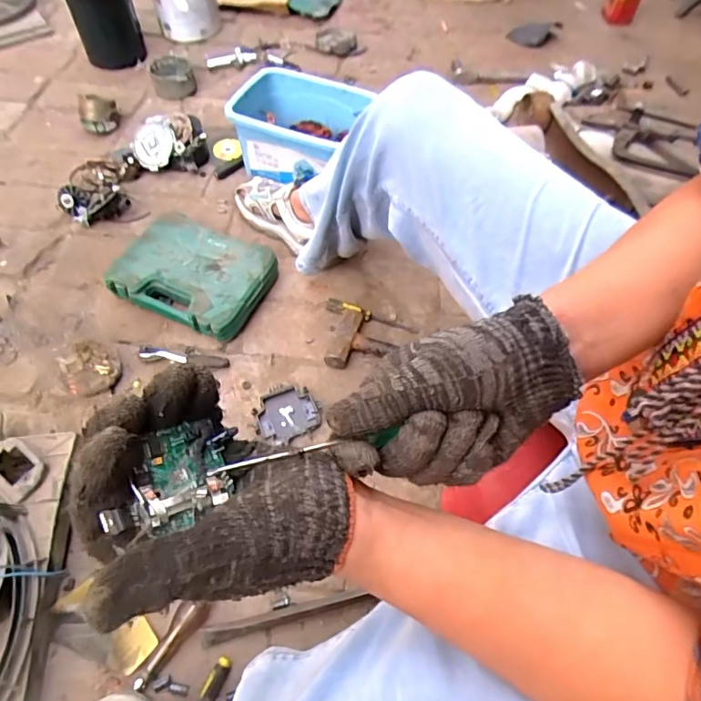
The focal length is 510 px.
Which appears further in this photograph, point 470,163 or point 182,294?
point 182,294

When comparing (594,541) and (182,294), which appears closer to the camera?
(594,541)

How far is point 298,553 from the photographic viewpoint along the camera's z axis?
0.222 metres

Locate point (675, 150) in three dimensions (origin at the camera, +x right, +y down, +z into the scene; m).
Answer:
(0.639, -0.393, 1.010)

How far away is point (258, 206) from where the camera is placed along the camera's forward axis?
39.13 inches

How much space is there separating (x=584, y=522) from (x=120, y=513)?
32.0 cm

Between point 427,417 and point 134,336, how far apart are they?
0.751 m

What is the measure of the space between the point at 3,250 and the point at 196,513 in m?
0.976

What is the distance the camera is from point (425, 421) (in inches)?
10.34

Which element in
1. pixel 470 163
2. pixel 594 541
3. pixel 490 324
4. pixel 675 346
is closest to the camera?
pixel 490 324

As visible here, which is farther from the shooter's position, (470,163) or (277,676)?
(470,163)

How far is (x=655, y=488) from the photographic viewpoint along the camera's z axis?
287mm

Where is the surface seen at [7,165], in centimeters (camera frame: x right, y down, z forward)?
(-74.9, -40.5, 112.2)

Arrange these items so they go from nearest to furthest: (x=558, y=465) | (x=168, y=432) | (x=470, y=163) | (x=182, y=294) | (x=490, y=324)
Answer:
(x=168, y=432) → (x=490, y=324) → (x=558, y=465) → (x=470, y=163) → (x=182, y=294)

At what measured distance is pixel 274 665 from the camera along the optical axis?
0.300m

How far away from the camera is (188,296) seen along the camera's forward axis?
87.1cm

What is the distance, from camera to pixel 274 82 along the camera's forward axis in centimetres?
105.9

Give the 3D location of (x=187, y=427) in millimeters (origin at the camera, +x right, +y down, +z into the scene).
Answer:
(-80, 38, 251)

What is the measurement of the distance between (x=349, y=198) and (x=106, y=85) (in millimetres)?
985

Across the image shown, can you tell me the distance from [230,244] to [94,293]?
0.883ft

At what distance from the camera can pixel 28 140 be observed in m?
1.175

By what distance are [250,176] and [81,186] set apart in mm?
356

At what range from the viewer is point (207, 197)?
1.073 meters
